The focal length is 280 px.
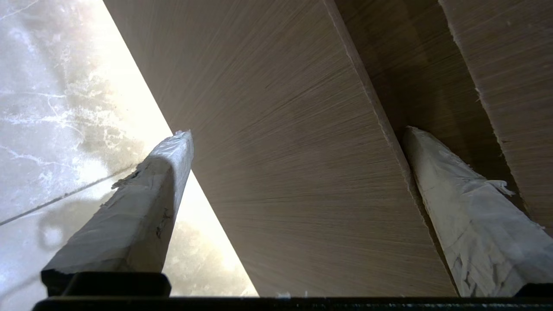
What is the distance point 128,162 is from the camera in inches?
18.17

